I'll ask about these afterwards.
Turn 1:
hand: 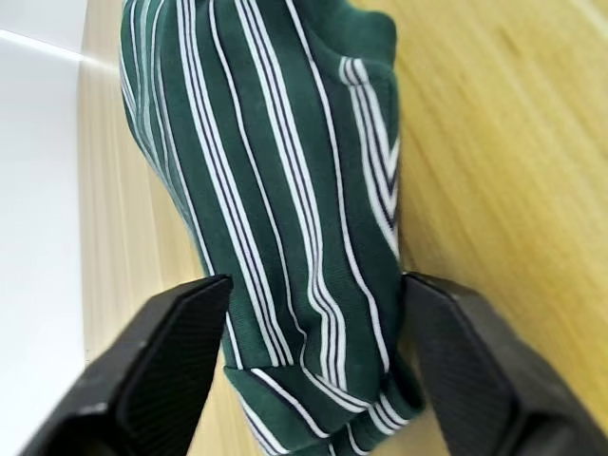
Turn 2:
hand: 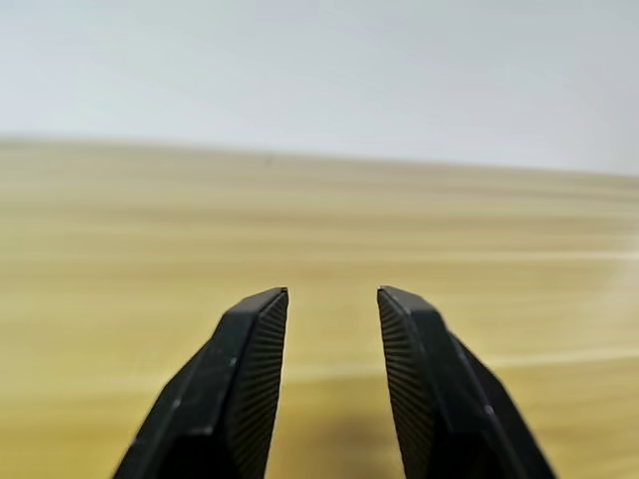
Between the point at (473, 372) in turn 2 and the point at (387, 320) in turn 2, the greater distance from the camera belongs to the point at (387, 320) in turn 2.
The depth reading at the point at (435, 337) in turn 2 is 2.6 in.
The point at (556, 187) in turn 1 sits 3.0 in from the camera.
